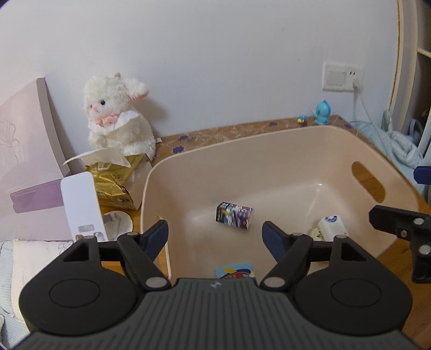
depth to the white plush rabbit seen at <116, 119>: 0.369 m
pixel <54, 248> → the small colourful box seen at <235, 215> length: 0.733 m
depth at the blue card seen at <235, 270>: 0.221 m
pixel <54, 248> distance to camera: 0.545 m
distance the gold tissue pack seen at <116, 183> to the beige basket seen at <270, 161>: 0.253 m
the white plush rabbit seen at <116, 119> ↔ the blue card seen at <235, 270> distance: 0.358 m
